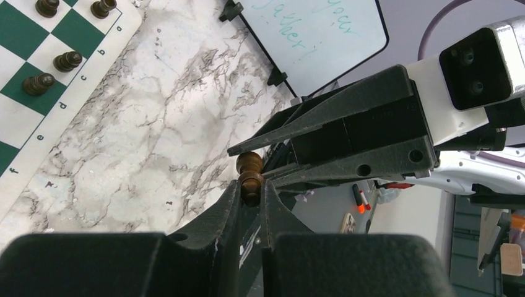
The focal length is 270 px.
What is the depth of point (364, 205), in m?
0.915
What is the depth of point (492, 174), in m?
0.345
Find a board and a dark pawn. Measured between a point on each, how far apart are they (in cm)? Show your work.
Board: pixel (319, 36), depth: about 48.7 cm
Dark pawn: pixel (66, 62), depth: about 25.1 cm
Offset across the image: about 31.3 cm
Depth offset = 48.7 - 25.1 = 23.6 cm
Distance = sqrt(offset across the image^2 + depth offset^2) = sqrt(31.3^2 + 23.6^2) = 39.2 cm
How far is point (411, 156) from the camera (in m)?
0.173
